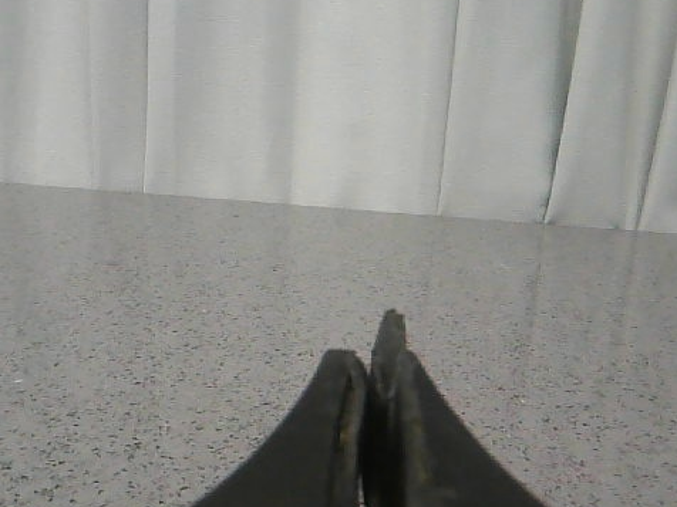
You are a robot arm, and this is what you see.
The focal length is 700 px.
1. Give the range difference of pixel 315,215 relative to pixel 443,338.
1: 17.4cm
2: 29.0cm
2
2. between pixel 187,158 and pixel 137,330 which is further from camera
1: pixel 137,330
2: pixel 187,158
2
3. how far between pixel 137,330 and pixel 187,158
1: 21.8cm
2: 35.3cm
2
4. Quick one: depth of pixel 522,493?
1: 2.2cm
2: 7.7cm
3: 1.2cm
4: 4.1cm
2
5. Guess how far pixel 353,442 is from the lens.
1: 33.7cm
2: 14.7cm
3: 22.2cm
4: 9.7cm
4
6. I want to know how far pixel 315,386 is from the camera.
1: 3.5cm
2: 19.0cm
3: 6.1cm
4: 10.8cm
4
